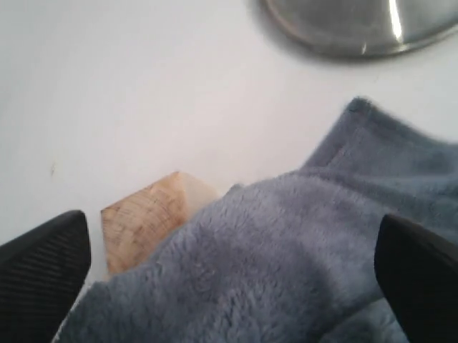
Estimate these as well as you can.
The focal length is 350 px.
Distance of the cube from the gripper fingertips?
(A) 182 mm (B) 110 mm
=> A
